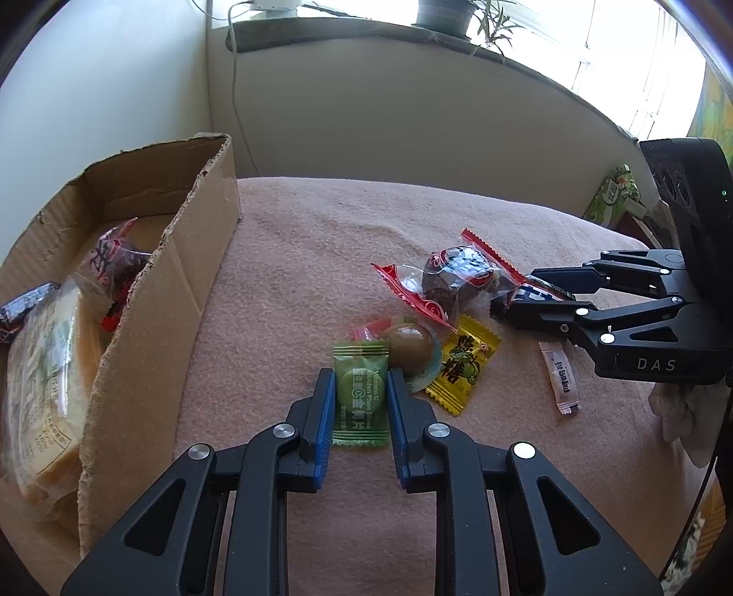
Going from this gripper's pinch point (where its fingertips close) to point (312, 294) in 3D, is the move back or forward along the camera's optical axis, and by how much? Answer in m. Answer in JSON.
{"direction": "forward", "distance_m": 0.022}

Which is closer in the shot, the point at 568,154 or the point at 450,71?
the point at 450,71

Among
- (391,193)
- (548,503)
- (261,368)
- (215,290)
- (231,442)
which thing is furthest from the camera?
(391,193)

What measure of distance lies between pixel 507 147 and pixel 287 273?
2.302 ft

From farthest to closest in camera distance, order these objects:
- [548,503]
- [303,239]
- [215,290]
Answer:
1. [303,239]
2. [215,290]
3. [548,503]

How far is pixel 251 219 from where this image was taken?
7.47 inches

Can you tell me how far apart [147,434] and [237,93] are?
64.4cm

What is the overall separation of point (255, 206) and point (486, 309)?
0.591ft

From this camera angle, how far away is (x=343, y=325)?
14.3 centimetres

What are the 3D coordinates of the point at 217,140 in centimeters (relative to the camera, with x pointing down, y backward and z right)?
(-10.6, -14.2, -9.3)

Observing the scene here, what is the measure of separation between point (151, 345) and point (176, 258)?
1.44 inches

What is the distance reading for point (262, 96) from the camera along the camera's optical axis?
450mm

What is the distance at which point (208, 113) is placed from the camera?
45.4 cm

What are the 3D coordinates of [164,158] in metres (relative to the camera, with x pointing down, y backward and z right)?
(-0.106, -0.148, -0.143)

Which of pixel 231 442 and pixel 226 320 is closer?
pixel 231 442

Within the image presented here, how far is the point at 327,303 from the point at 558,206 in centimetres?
93.1

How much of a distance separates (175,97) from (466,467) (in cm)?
59.7

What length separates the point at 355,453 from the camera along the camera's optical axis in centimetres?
10.6

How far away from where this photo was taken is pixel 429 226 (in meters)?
0.204

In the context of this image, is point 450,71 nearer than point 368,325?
No

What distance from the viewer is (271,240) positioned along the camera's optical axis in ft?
0.577

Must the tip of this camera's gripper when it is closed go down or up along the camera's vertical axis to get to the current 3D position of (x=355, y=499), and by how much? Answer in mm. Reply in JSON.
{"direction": "down", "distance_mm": 43}

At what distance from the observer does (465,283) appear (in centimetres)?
13.2

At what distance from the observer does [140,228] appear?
16.8 centimetres

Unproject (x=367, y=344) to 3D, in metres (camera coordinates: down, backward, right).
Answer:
(0.018, -0.122, 0.003)

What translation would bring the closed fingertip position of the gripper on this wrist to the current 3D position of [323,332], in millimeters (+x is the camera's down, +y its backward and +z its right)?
(-21, -9, -18)

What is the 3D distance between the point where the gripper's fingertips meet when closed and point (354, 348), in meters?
0.018
